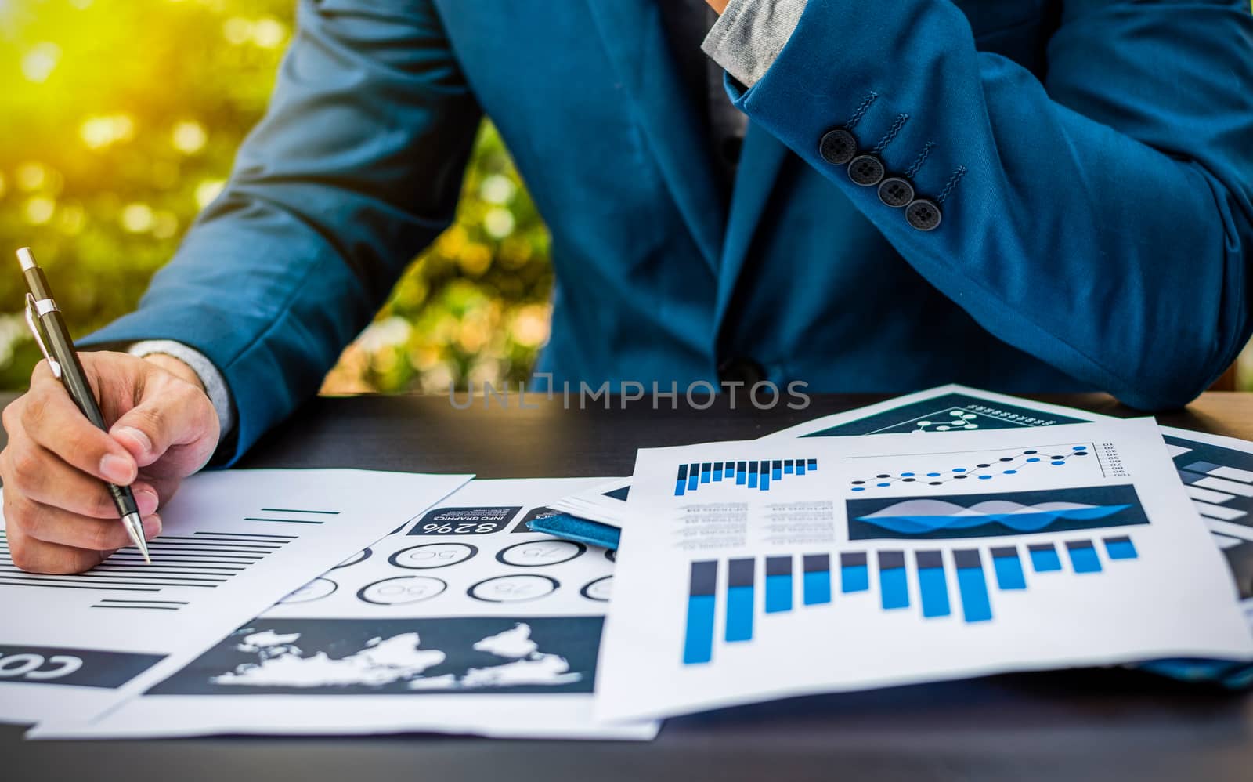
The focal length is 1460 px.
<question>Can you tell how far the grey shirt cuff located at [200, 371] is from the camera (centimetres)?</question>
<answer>78.3 centimetres</answer>
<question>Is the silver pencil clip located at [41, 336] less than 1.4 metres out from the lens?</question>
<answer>yep</answer>
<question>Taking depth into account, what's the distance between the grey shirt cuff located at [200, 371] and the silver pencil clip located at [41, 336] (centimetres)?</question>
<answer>11.7 centimetres</answer>
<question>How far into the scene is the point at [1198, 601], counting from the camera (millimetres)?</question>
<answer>483 millimetres</answer>
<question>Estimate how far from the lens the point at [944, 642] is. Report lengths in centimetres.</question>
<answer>47.4 centimetres</answer>
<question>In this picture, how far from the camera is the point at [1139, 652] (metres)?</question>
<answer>0.460 metres</answer>
